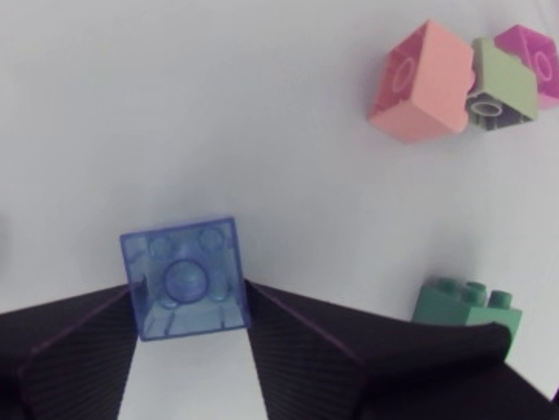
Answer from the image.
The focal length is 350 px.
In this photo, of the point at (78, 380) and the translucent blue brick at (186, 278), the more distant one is the translucent blue brick at (186, 278).
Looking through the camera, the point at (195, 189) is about 0.11 metres away.
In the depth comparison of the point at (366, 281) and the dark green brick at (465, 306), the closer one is the dark green brick at (465, 306).
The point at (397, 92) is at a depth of 0.10 metres.
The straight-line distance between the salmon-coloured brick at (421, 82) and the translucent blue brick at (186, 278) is 0.10 metres.
